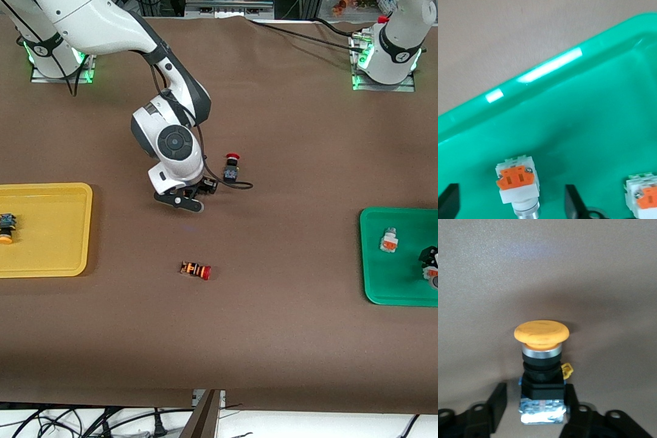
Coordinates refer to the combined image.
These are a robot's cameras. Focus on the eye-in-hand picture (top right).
How far ahead of the fingertips, along the gripper's axis, is the white-bodied button near column 518, row 187, in cm?
The white-bodied button near column 518, row 187: 2.0 centimeters.
